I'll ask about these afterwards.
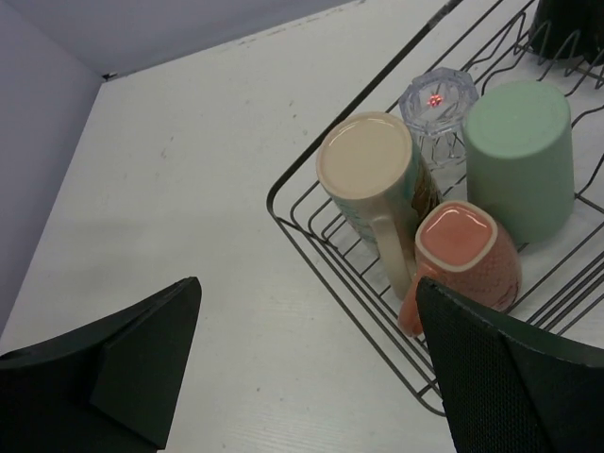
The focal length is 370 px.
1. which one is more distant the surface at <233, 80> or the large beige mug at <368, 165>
The surface at <233, 80>
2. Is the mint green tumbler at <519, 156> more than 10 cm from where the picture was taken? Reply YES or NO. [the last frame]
YES
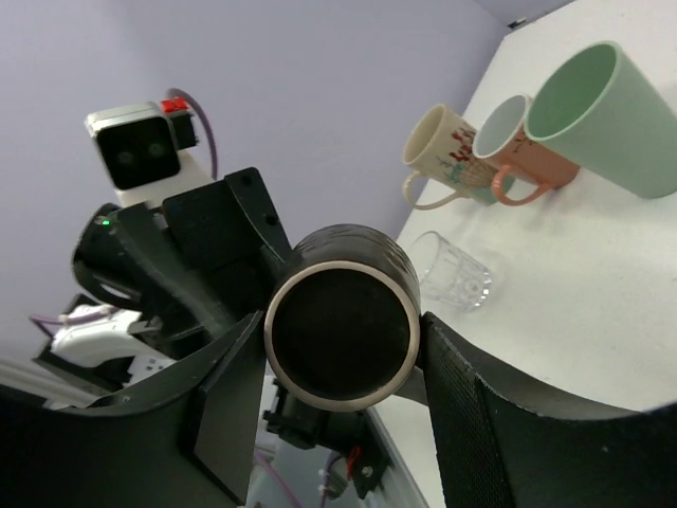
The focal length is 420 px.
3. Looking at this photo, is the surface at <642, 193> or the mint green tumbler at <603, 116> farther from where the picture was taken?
The surface at <642, 193>
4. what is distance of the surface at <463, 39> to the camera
83.2 cm
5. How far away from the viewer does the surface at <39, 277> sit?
74.4 cm
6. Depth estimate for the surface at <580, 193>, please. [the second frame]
45.0 cm
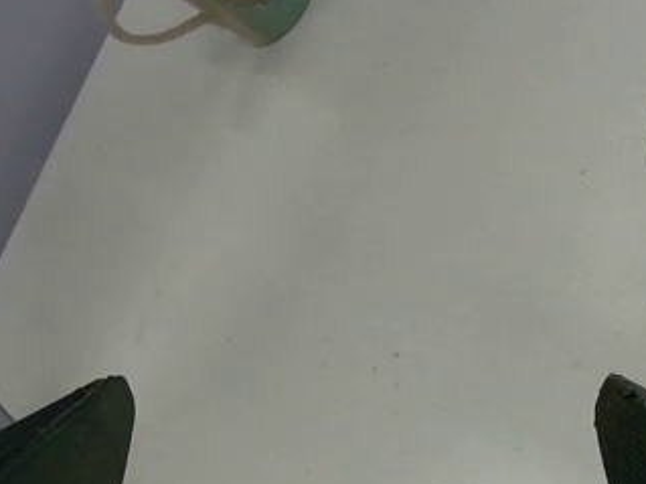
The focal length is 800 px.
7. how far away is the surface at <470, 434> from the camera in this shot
37.5 cm
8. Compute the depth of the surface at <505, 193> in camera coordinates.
41.1 cm
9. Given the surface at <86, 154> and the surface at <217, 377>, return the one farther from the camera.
The surface at <86, 154>
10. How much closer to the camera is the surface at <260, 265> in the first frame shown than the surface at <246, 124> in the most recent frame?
10.6 cm
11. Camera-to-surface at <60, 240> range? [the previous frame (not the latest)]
74.0 cm
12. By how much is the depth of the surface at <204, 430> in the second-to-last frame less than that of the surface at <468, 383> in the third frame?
30.5 cm
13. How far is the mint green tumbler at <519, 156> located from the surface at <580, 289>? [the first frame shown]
16.4 cm
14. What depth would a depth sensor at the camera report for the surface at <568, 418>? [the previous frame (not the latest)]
4.6 cm
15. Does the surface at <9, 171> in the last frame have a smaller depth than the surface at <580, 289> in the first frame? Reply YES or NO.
NO
